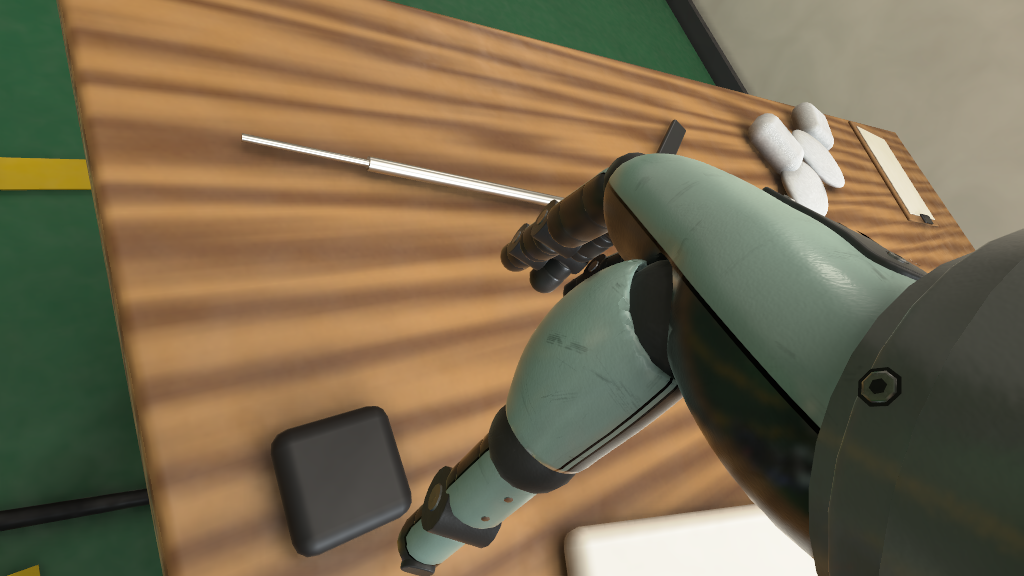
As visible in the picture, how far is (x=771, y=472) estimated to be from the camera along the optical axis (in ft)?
0.204

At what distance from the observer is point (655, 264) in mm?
93

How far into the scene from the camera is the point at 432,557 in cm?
13.8

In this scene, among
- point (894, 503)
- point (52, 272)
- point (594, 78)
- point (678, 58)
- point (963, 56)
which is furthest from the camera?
point (678, 58)

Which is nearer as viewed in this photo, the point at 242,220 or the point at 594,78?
the point at 242,220

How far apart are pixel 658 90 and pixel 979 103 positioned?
267.9 centimetres

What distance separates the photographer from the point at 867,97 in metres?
2.774

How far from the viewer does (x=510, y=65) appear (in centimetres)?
60.1

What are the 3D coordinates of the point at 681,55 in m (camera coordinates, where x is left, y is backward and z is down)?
(-1.088, -3.207, -1.493)

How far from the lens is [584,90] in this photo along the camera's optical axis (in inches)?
26.60

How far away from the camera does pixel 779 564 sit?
17.51 inches

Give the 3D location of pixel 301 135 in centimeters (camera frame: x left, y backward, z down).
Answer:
(16.5, -39.3, -12.0)

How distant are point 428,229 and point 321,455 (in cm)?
20.5

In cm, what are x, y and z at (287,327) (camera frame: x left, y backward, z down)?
(14.5, -32.3, 2.6)

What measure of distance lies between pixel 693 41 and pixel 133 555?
12.511 ft

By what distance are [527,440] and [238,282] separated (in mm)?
280

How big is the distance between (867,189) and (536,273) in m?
1.393

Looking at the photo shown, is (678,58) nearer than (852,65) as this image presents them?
No

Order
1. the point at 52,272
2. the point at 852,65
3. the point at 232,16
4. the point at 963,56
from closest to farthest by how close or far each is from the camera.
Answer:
the point at 232,16 < the point at 52,272 < the point at 963,56 < the point at 852,65

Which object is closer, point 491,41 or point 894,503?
point 894,503

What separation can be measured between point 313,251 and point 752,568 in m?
0.440

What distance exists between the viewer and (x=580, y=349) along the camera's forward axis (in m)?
0.092

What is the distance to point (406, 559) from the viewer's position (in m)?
0.141
